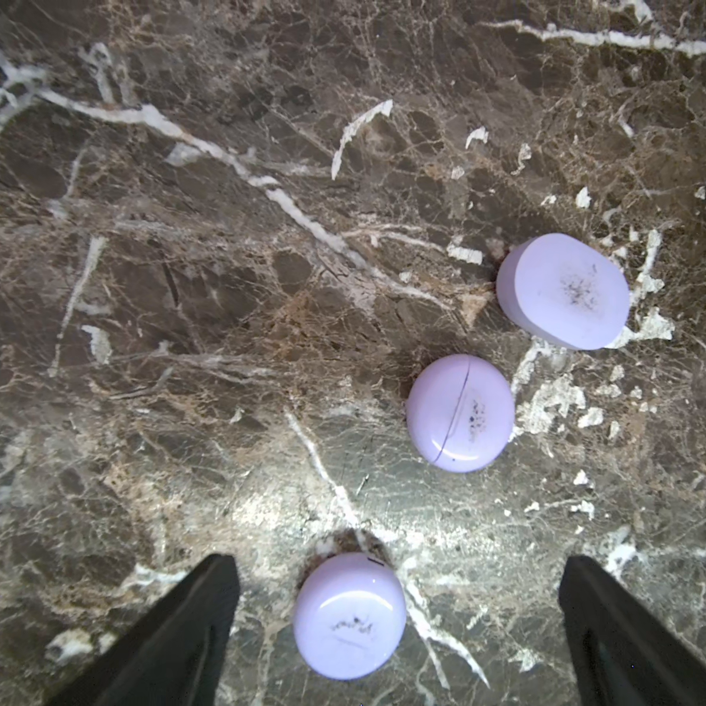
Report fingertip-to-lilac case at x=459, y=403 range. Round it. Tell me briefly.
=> roughly 8 centimeters
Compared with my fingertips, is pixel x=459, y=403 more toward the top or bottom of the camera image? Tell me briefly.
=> Pixel x=459, y=403 is closer to the top edge than the fingertips.
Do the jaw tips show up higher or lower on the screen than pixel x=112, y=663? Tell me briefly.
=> The jaw tips are higher in the image.
